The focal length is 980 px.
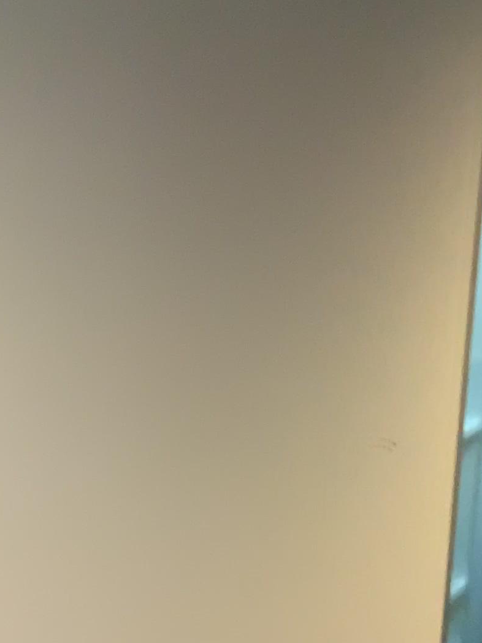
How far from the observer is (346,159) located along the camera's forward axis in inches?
49.0

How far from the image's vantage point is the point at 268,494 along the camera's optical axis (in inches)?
48.2

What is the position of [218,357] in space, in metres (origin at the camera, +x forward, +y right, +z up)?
(1.10, -0.03, -0.04)

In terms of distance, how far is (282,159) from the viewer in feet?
3.72

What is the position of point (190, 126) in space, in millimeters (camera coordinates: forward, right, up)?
(996, -52, 198)

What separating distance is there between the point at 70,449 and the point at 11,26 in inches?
15.5

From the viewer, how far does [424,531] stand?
1.62 meters

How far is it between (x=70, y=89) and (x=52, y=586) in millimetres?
475

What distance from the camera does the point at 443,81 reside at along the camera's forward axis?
54.5 inches

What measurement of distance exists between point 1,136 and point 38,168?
0.05 meters

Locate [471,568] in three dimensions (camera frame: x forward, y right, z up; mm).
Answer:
(2145, 496, -534)

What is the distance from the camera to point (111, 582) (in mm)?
1020

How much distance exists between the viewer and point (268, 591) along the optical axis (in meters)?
1.27

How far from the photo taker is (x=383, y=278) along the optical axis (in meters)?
1.38

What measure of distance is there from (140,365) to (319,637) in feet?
1.97

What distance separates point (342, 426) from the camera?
4.39 ft
